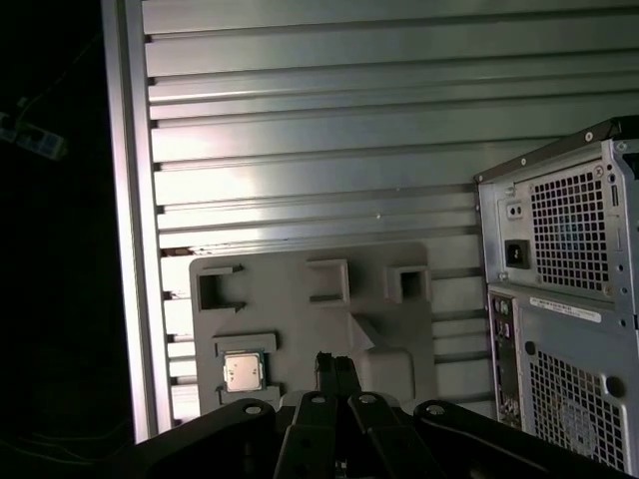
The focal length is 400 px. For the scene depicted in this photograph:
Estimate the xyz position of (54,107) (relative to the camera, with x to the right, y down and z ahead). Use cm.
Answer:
(-79.6, -42.4, 118.4)

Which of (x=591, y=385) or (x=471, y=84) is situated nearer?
(x=591, y=385)

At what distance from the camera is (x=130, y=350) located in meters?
0.36

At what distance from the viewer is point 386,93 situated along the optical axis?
367 millimetres

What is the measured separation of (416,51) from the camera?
0.37 metres

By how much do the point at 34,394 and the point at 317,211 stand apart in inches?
50.62

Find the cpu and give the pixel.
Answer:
(243, 372)

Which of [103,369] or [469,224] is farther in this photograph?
[103,369]

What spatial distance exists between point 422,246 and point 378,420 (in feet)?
0.92

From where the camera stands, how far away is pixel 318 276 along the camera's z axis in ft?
1.19

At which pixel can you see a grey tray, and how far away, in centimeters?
(300, 289), 36.1 centimeters

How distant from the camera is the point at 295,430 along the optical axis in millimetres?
94

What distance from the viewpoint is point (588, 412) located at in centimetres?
23.9

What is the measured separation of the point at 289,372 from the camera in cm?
36.1

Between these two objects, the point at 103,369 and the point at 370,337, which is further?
the point at 103,369

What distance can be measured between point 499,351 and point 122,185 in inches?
14.67

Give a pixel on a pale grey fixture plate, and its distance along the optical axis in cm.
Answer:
(300, 309), 36.1 cm

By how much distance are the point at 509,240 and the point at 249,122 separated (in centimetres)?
25.5

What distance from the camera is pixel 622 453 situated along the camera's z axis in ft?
0.71

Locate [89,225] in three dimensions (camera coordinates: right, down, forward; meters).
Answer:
(-0.690, -0.067, 1.187)
